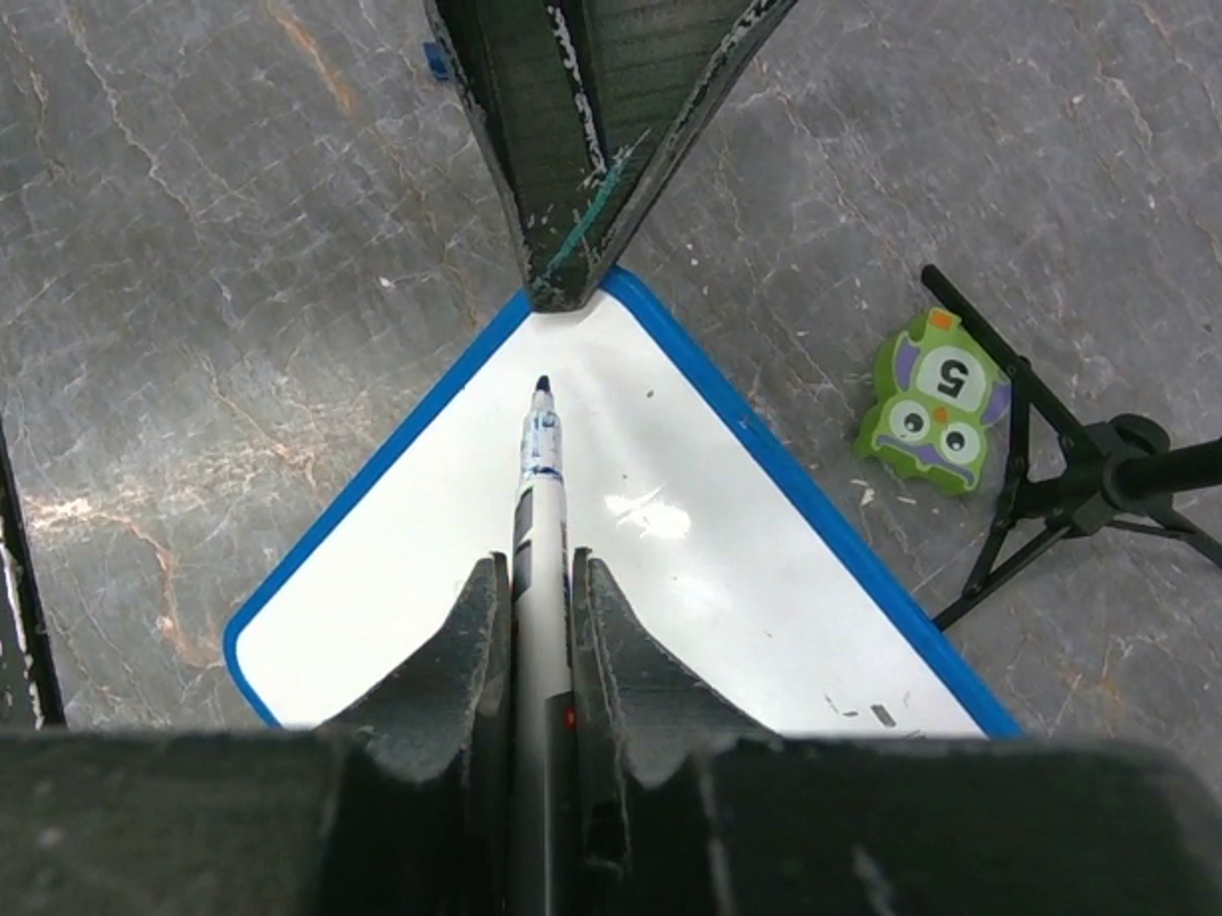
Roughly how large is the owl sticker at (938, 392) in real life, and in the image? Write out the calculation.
True size: about 6.6 cm
Edge pixels: (906, 475), (963, 331)
Size in pixels = sqrt((963 - 906)^2 + (475 - 331)^2) = 155 px
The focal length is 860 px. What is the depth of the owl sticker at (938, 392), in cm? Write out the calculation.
Distance from the camera = focal length * true size / size in pixels = 860 * 6.6 / 155 = 36.6 cm
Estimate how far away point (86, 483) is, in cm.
33.5
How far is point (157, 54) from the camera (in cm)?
36.5
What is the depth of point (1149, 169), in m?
0.400
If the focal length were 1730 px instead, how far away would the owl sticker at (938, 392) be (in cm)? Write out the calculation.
Distance from the camera = focal length * true size / size in pixels = 1730 * 6.6 / 155 = 73.7 cm
